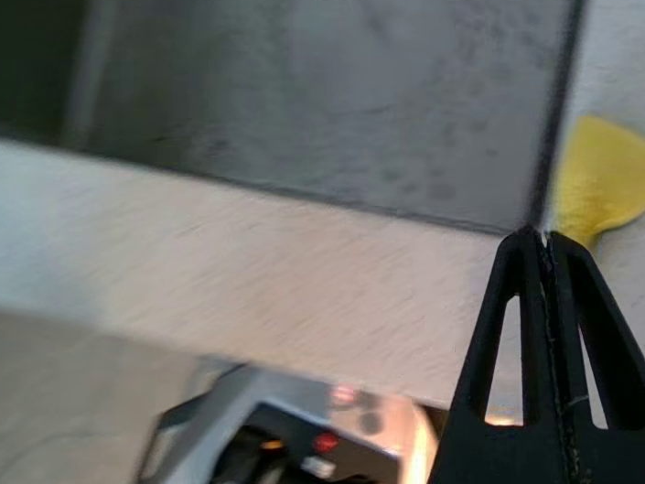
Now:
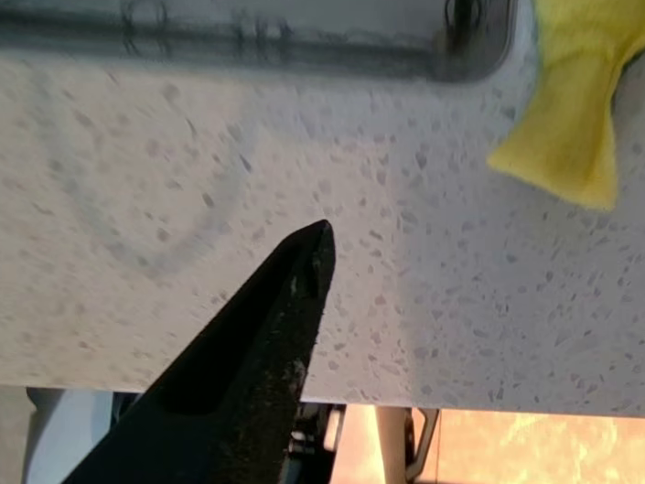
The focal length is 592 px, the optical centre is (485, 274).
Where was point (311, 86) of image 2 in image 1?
[448, 231]
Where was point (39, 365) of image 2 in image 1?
[281, 351]
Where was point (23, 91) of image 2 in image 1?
[320, 219]
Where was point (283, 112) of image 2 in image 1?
[432, 242]
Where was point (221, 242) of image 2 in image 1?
[389, 300]
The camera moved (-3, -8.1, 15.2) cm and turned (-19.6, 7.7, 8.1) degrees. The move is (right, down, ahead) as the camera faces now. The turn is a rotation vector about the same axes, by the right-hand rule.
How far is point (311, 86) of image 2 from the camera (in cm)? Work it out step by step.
Match in image 1: (448, 231)
Lens distortion: small
Without the rotation = (448, 231) rotated by (19.6, -7.7, -8.1) degrees = (338, 23)
Disparity in y = 23 − 86 = -63 px
Pixels from centre = 23 − 274 = -251 px
Depth = (focal length × move down − pixels from centre × move ahead) / disparity = (592 × (-8.1) − (-251) × 15.2) / (-63) = (-4795.2 − (-3815.2)) / (-63) = -980 / (-63) = 15.6 cm
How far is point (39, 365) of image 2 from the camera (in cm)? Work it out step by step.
Match in image 1: (281, 351)
Lens distortion: small
Without the rotation = (281, 351) rotated by (19.6, -7.7, -8.1) degrees = (184, 181)
Disparity in y = 181 − 365 = -184 px
Pixels from centre = 181 − 274 = -93 px
Depth = (focal length × move down − pixels from centre × move ahead) / disparity = (592 × (-8.1) − (-93) × 15.2) / (-184) = (-4795.2 − (-1413.6)) / (-184) = -3381.6 / (-184) = 18.4 cm
